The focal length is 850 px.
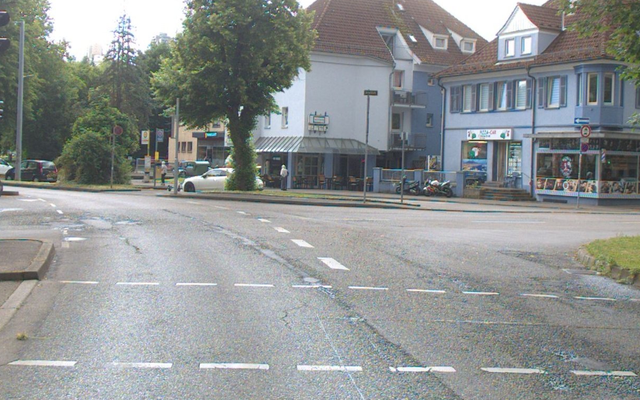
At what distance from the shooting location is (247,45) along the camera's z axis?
35.5 metres

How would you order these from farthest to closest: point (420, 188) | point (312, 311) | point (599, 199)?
point (420, 188) > point (599, 199) > point (312, 311)

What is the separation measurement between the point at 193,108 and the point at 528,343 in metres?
32.6

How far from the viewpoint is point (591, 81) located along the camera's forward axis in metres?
44.1

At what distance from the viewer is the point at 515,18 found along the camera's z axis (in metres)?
49.7

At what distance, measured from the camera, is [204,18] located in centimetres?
3532

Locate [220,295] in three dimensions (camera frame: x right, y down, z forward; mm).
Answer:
(-1110, 1007, 9473)

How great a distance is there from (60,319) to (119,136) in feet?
123

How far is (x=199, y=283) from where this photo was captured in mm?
10258

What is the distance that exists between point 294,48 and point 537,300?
25.3m

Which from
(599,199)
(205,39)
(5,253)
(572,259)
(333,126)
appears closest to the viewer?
(5,253)

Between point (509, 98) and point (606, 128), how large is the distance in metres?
7.08

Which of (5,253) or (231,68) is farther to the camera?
(231,68)

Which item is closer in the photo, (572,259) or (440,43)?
(572,259)

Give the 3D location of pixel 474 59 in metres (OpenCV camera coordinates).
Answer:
(9.84, -8.56, 54.05)

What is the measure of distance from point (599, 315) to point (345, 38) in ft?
167

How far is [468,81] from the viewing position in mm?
52922

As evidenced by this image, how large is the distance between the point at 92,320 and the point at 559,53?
42.6 m

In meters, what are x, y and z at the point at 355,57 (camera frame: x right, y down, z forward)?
(2.39, -9.23, 57.55)

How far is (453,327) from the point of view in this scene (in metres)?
8.11

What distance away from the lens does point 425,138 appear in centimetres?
6136

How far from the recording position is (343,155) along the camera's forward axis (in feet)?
197

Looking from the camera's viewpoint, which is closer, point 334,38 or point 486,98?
point 486,98
